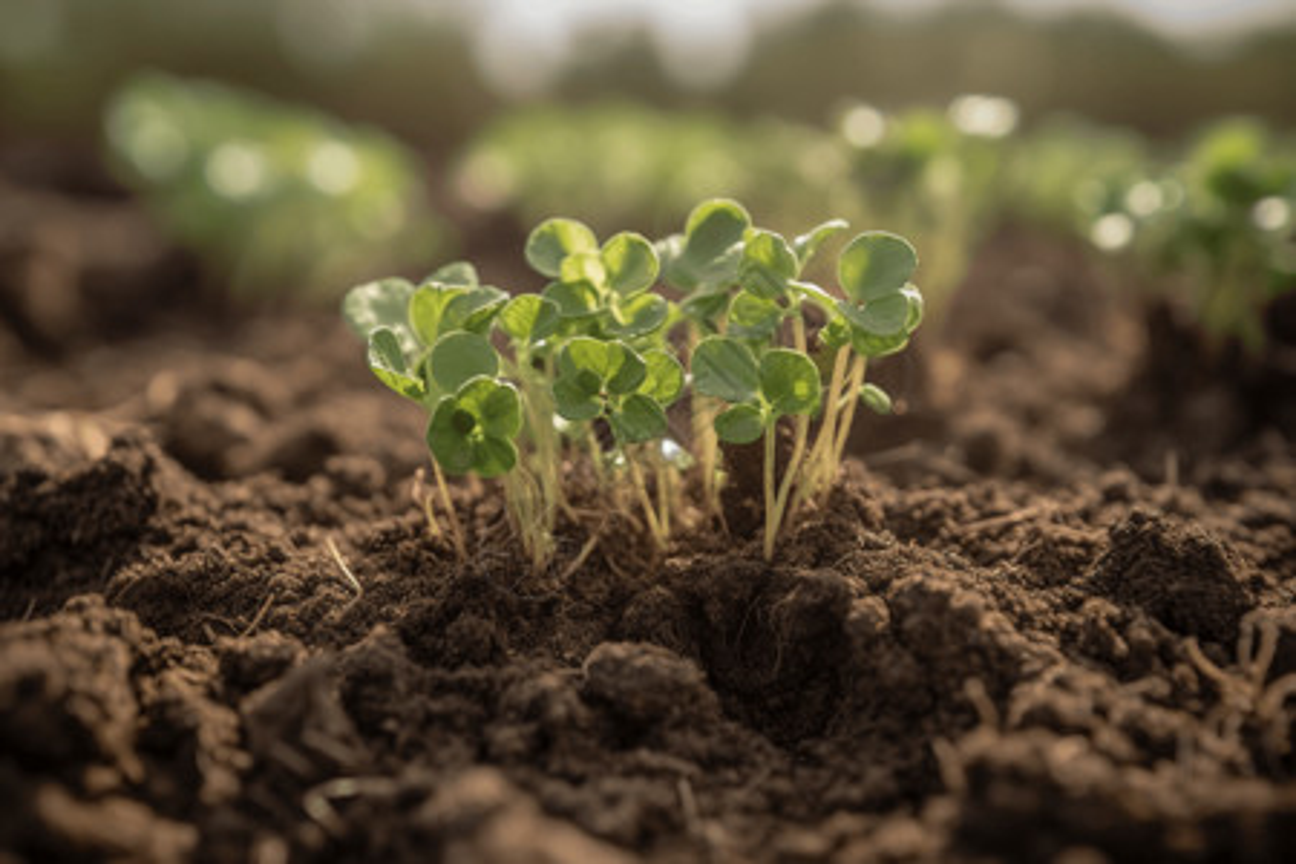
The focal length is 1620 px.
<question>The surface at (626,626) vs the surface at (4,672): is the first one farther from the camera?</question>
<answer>yes</answer>
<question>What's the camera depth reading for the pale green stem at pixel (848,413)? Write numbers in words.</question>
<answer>twenty-five centimetres</answer>
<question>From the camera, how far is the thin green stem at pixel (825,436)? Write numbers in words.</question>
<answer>twenty-five centimetres</answer>
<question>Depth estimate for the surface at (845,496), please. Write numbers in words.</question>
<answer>twenty-six centimetres</answer>
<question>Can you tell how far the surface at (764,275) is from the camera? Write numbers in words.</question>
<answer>twenty-three centimetres</answer>
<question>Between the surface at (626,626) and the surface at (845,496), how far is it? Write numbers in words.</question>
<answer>four centimetres</answer>
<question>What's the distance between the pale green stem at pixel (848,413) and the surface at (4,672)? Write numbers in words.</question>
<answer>twelve centimetres</answer>
